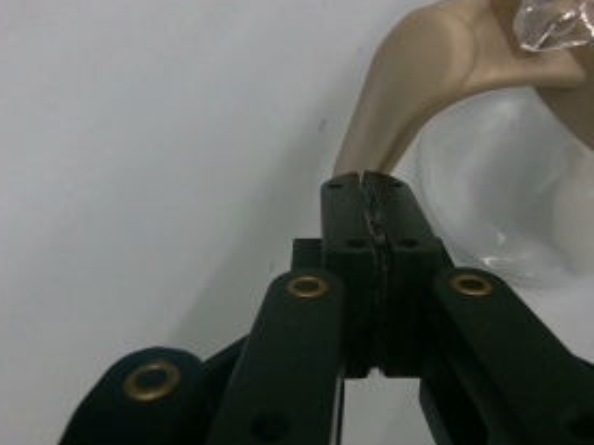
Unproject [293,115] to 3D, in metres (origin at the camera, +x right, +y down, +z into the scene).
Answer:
(-0.001, -0.039, 0.169)

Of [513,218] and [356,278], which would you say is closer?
[356,278]

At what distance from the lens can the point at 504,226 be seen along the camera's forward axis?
157mm

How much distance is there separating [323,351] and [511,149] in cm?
13.0

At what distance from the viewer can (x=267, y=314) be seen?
0.07 meters

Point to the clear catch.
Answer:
(575, 5)

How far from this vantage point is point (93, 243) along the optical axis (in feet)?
0.50

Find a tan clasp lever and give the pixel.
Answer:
(431, 59)

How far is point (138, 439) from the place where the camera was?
2.06 inches

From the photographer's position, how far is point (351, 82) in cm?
17.4

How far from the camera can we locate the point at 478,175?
162mm

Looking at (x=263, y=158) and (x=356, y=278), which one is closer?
(x=356, y=278)

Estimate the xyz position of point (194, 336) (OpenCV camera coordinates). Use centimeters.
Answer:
(-3.1, 3.4, 14.3)

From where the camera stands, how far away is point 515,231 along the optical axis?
0.16m

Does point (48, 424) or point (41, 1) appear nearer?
point (48, 424)

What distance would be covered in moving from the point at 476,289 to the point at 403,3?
152mm

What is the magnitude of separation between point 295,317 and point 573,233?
0.12m

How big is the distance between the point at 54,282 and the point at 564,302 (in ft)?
0.54

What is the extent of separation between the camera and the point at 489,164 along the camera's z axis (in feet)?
0.53
